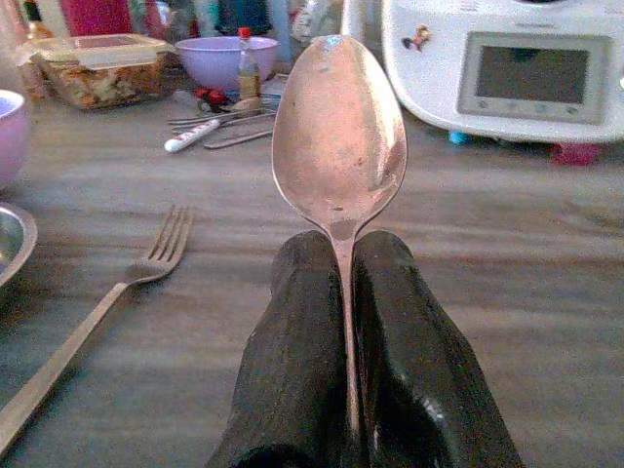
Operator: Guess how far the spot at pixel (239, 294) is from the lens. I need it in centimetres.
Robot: 20.3 centimetres
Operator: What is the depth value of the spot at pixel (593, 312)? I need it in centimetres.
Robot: 19.8 centimetres
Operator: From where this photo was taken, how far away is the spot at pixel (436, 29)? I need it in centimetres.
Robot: 39.2 centimetres
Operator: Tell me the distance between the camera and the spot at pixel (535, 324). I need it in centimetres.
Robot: 19.1 centimetres
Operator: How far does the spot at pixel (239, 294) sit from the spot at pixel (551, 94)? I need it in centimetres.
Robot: 33.8 centimetres
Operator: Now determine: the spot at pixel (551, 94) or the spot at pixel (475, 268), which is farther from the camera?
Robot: the spot at pixel (551, 94)
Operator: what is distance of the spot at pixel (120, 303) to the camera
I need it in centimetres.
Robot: 19.4 centimetres
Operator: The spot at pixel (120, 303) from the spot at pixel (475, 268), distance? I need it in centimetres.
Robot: 19.3 centimetres
